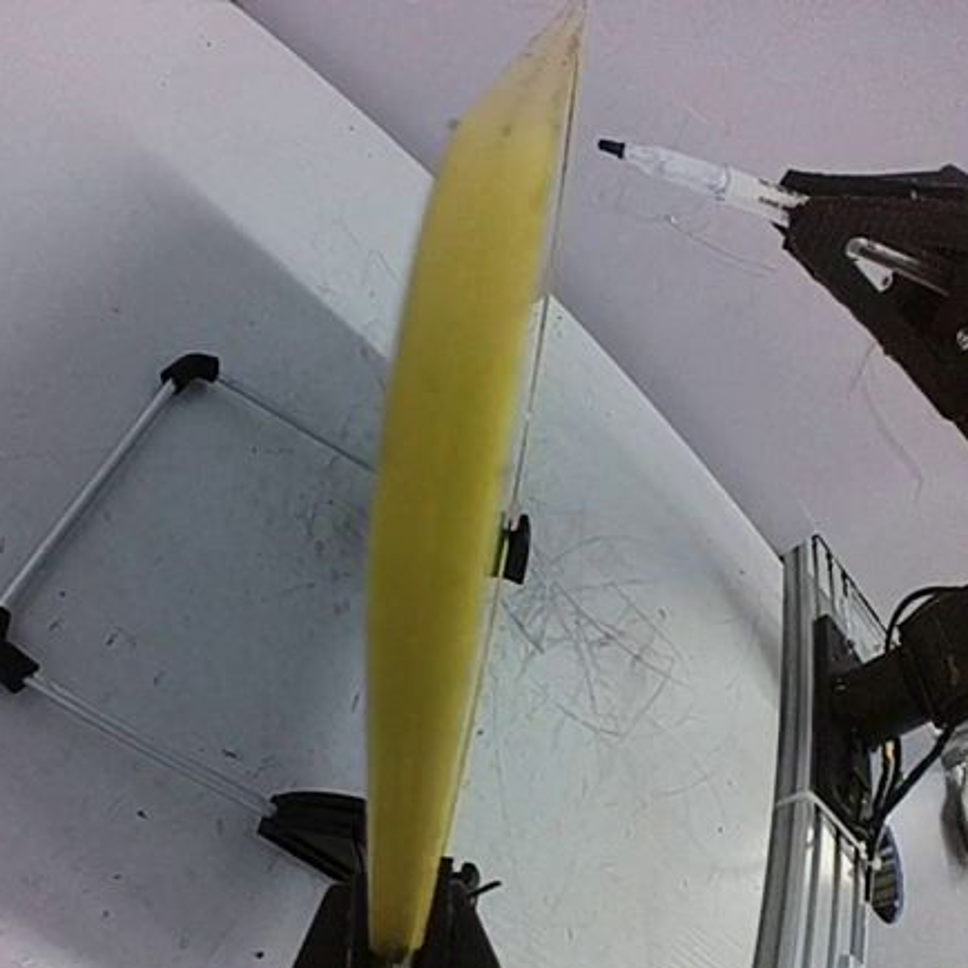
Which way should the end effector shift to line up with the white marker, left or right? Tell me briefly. The white marker? right.
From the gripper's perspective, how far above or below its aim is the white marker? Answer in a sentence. Offset is 9.1 cm up.
